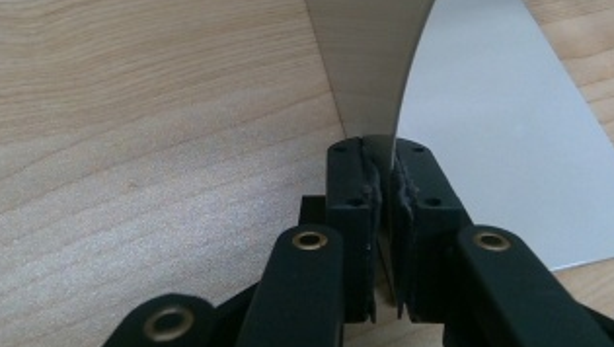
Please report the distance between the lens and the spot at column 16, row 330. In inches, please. Roughly 3.7 in.
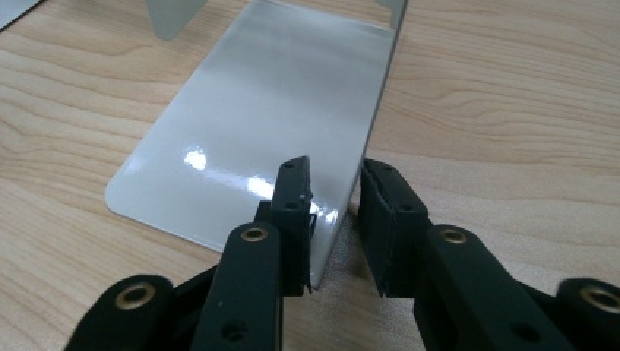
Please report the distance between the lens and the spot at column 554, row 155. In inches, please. Roughly 5.0 in.
